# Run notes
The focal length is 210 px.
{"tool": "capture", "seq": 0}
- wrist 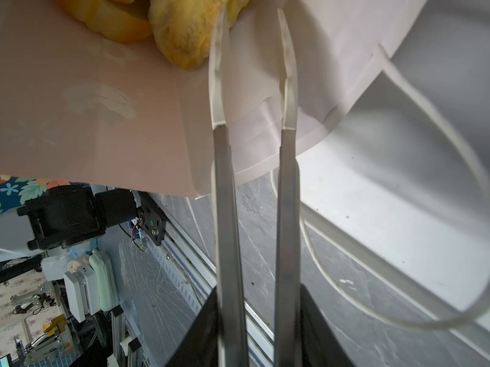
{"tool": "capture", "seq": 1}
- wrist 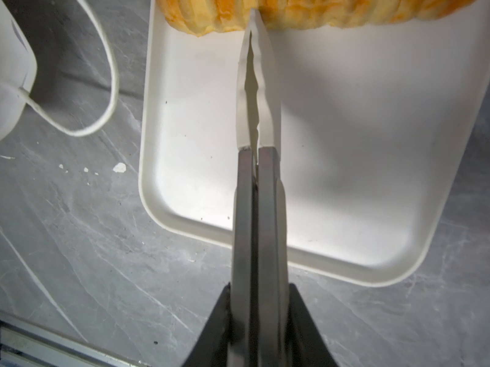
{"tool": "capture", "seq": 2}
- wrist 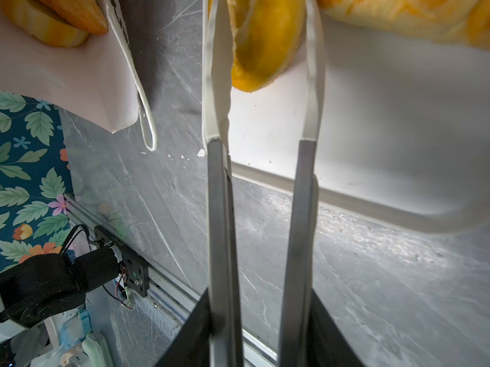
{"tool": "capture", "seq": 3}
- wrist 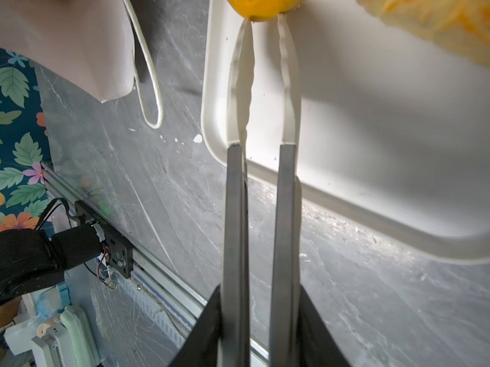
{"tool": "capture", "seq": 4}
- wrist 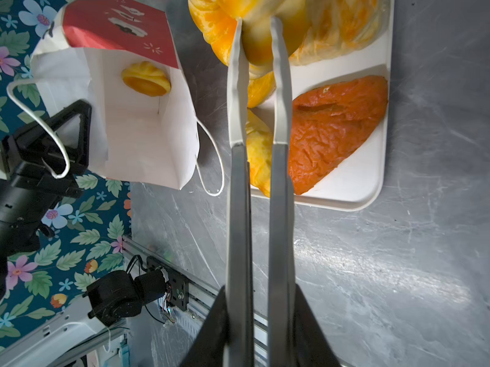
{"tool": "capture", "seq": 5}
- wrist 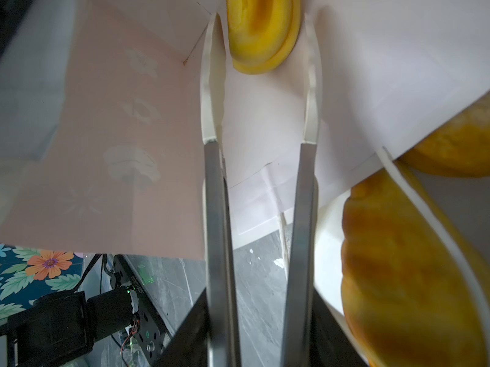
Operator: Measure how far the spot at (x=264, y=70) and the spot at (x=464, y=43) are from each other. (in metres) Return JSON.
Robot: {"result_m": 0.10}
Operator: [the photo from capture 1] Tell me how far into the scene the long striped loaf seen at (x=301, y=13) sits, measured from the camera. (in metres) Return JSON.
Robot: {"result_m": 0.12}
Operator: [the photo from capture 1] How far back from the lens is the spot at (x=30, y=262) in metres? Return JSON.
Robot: {"result_m": 0.24}
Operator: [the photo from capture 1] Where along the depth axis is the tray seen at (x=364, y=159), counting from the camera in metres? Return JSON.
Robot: {"result_m": 0.14}
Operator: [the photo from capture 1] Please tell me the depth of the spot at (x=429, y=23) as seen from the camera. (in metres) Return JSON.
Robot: {"result_m": 0.12}
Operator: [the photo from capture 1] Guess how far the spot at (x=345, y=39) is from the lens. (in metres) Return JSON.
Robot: {"result_m": 0.13}
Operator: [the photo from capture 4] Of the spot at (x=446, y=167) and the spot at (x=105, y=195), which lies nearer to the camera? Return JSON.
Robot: {"result": "spot at (x=446, y=167)"}
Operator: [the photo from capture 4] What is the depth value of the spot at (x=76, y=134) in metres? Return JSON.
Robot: {"result_m": 0.29}
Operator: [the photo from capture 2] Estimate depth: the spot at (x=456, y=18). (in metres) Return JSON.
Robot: {"result_m": 0.08}
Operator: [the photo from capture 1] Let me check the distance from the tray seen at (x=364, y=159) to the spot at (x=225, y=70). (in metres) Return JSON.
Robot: {"result_m": 0.12}
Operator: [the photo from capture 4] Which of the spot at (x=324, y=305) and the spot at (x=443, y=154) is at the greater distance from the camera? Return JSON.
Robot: {"result": "spot at (x=324, y=305)"}
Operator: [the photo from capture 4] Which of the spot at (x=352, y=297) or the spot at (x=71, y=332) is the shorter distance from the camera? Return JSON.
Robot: {"result": "spot at (x=352, y=297)"}
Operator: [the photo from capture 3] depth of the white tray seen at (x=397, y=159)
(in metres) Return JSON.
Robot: {"result_m": 0.12}
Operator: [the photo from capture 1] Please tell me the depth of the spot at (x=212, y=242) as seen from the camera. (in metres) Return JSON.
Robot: {"result_m": 0.18}
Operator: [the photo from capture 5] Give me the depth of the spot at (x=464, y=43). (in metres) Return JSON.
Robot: {"result_m": 0.08}
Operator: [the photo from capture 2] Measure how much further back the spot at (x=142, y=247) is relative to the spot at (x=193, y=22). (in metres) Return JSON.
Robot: {"result_m": 0.18}
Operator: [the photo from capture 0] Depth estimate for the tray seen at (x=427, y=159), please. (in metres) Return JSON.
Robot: {"result_m": 0.12}
